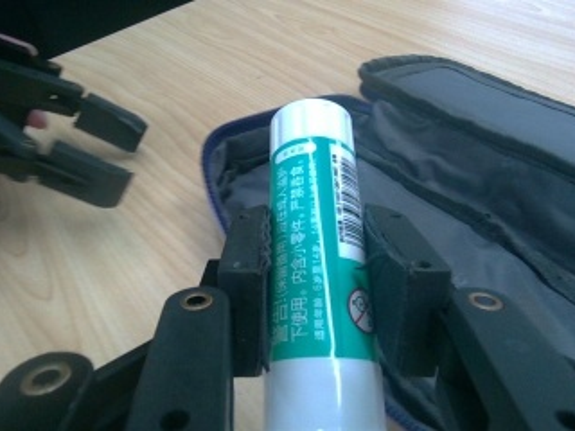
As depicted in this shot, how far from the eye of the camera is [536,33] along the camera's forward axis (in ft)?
1.110

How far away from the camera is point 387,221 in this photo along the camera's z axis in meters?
0.092

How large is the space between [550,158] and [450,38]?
20.6 centimetres

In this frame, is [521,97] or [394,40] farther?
[394,40]

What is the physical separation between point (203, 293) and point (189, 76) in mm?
298

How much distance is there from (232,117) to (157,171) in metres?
0.070

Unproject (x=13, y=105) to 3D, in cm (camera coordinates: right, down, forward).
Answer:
(-15.8, -6.4, 22.1)

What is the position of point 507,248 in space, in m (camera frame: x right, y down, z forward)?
(0.106, 0.016, 0.189)

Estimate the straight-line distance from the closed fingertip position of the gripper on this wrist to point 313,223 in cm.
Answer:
2.1

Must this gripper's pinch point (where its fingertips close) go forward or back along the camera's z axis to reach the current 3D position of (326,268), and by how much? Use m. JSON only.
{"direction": "back", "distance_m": 0.027}

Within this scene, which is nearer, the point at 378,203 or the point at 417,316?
the point at 417,316

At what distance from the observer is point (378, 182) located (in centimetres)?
22.2

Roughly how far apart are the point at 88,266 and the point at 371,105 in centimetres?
18.9

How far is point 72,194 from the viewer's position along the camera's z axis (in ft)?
0.646

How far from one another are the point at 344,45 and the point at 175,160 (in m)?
0.189

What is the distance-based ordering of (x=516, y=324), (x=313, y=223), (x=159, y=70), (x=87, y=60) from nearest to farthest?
(x=516, y=324)
(x=313, y=223)
(x=159, y=70)
(x=87, y=60)

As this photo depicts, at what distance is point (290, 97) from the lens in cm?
29.8

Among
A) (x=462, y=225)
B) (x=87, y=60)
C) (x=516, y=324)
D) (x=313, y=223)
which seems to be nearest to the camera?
(x=516, y=324)

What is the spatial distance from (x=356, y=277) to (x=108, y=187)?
15.7 centimetres

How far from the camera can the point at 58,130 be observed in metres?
0.293

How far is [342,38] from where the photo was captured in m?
0.353

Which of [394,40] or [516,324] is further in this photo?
[394,40]

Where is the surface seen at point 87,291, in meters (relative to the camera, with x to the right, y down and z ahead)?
(-0.103, 0.039, 0.199)

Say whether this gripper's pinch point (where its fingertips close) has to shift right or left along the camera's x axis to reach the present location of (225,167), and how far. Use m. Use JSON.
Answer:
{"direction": "left", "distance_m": 0.041}

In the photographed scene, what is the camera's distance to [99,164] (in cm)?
19.2

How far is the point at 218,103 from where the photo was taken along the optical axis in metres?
0.300

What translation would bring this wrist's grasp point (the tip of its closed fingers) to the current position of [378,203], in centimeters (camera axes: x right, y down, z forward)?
(4.2, -1.3, 10.1)
